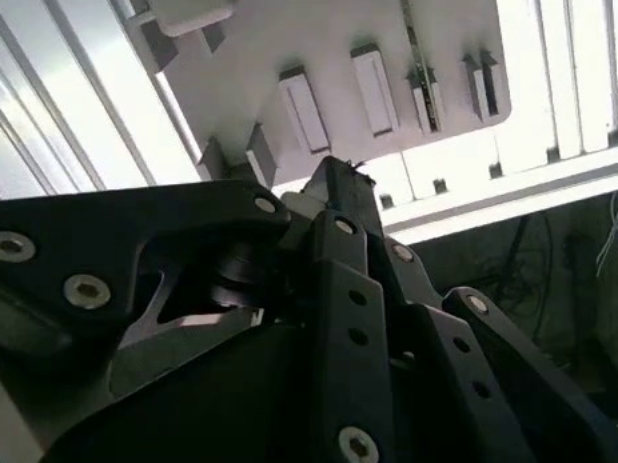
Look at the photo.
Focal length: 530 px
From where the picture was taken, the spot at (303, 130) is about 345 mm away.
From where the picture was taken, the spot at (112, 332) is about 71 mm away.
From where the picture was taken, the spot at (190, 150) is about 375 mm away.
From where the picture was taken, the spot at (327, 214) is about 122 mm away.
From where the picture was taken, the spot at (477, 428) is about 75 mm away.
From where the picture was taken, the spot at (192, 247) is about 99 mm away.
